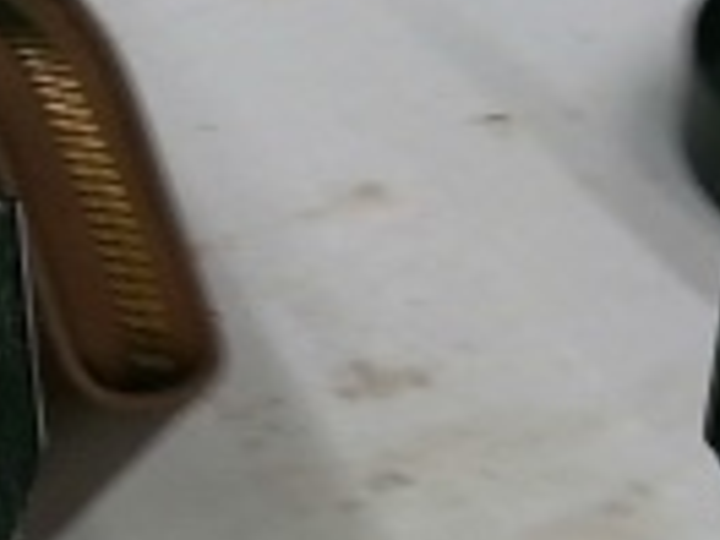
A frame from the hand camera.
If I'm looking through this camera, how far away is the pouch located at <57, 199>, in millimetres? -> 163
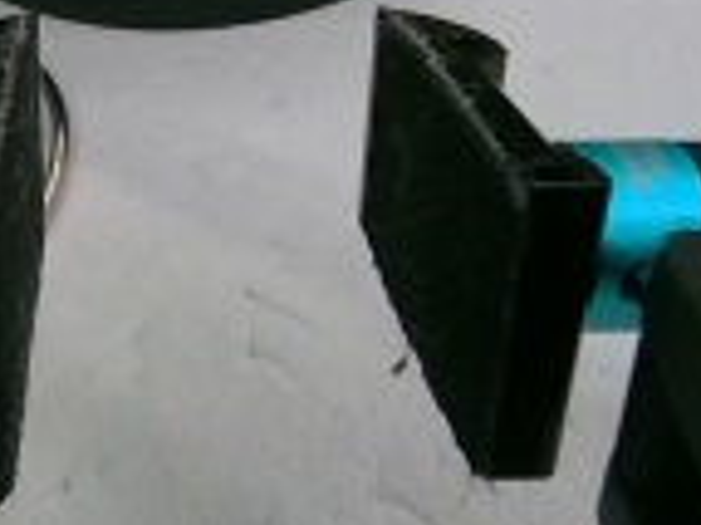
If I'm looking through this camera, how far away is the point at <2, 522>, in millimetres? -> 153
